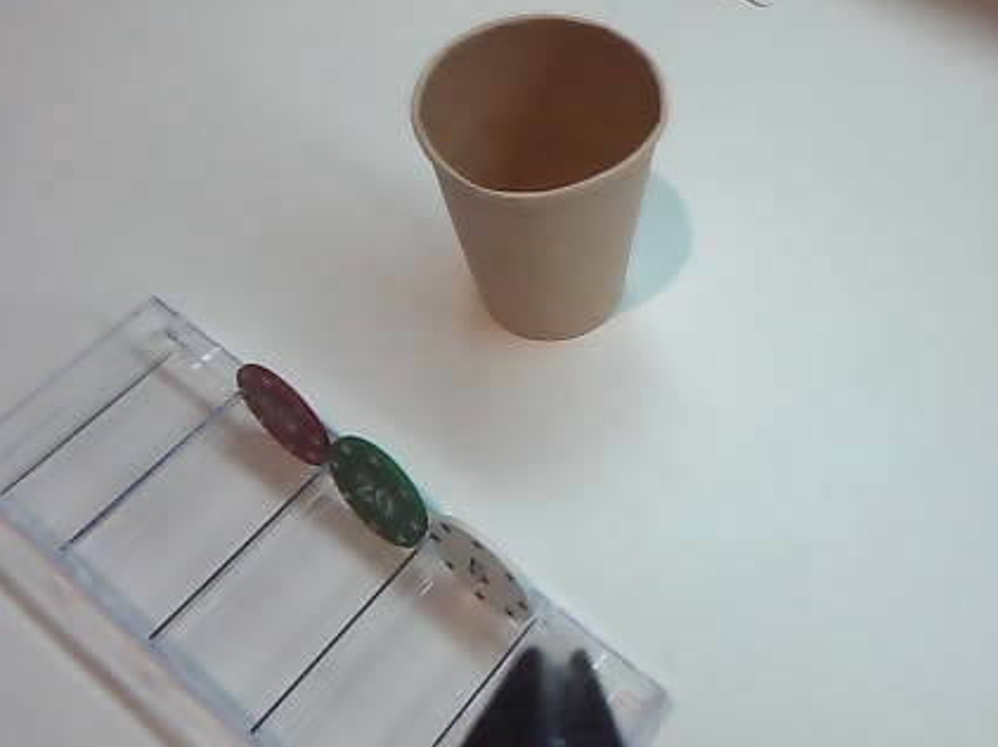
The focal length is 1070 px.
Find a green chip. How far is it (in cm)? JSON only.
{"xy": [374, 485], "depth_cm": 31.4}
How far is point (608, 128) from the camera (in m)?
0.360
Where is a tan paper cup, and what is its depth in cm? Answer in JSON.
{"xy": [538, 112], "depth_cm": 36.3}
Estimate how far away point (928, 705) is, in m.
0.306
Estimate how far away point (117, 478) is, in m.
0.338
